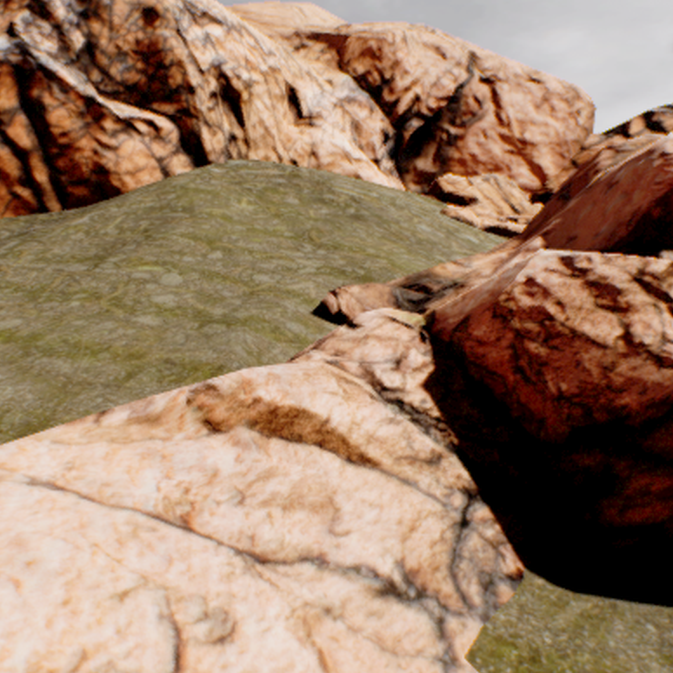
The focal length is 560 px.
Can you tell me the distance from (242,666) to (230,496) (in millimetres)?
2464

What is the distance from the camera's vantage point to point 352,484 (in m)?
8.73

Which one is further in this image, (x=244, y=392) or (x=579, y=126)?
(x=579, y=126)

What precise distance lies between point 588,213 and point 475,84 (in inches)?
1856

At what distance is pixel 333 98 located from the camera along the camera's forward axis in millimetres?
47743

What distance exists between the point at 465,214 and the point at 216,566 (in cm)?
3093

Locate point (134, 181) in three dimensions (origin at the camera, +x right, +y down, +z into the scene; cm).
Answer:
(-1165, -889, 3092)

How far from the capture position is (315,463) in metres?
8.82

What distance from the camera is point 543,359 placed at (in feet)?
32.1

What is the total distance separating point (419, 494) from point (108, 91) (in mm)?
32186

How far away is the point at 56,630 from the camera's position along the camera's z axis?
528 cm

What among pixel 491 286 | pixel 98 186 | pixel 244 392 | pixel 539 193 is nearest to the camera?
pixel 244 392

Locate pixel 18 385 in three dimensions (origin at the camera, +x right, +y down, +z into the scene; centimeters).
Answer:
(-659, 100, 1084)

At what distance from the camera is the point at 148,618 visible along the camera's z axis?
5853 mm

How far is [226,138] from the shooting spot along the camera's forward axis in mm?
35180

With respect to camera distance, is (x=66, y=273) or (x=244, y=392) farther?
(x=66, y=273)

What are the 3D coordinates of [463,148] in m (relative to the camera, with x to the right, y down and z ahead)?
(11.84, -17.97, 55.05)

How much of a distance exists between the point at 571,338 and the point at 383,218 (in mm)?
19580

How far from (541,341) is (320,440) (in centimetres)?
414

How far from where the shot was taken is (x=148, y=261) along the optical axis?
18825 mm

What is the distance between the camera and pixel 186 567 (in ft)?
21.8

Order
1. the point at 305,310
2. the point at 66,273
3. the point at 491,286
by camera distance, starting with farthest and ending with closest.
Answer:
1. the point at 66,273
2. the point at 305,310
3. the point at 491,286

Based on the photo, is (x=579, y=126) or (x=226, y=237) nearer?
(x=226, y=237)
